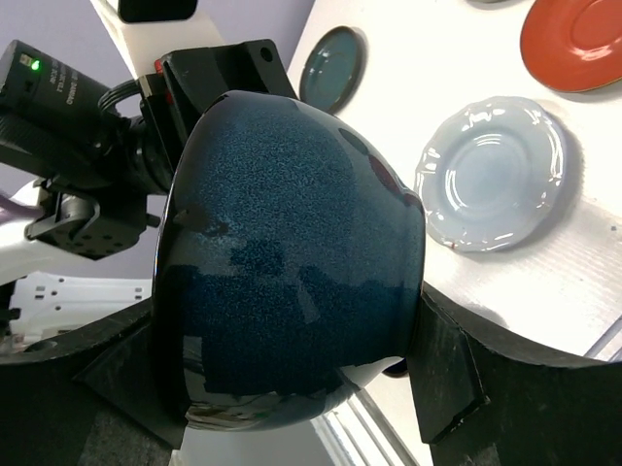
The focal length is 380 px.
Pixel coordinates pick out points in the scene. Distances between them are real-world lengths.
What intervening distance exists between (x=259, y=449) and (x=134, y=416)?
0.602m

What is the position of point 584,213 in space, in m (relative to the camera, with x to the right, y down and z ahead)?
(0.211, -0.014, 0.300)

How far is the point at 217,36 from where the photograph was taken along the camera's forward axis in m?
0.200

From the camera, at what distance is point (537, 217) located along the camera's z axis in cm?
31.5

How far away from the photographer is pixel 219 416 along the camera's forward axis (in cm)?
9.8

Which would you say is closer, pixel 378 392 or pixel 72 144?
pixel 72 144

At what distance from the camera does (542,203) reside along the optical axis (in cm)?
31.5

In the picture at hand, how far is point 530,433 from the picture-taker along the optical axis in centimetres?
5.9

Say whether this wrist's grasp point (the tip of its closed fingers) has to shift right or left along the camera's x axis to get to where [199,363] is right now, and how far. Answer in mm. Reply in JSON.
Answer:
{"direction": "left", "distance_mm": 22}

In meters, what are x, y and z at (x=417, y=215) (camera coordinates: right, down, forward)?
(0.030, -0.005, 0.116)

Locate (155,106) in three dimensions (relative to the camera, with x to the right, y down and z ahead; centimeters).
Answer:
(-7.6, -5.8, 17.7)

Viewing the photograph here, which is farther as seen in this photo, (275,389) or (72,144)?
(72,144)

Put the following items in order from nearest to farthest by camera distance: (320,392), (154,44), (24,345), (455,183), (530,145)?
(320,392) < (154,44) < (530,145) < (455,183) < (24,345)

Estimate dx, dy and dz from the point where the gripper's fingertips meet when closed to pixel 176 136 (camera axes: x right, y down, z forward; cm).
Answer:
(-6.5, -6.5, 3.8)

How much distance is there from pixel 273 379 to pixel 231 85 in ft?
0.492

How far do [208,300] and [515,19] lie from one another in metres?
0.421

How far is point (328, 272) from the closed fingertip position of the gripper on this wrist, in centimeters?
5.5

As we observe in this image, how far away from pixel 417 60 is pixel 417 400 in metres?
0.441

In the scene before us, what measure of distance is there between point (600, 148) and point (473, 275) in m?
0.147

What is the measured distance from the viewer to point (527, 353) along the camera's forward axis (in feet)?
0.233

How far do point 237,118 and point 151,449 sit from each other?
8.7 cm

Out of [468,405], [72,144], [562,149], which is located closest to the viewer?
[468,405]

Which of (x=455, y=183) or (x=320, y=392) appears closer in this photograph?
(x=320, y=392)

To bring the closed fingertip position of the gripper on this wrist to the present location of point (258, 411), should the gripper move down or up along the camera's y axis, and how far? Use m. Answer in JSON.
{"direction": "down", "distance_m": 0.028}

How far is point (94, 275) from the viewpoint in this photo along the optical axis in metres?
0.748

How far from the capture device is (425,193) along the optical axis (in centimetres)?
40.8

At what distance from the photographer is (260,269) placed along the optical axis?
0.293 feet
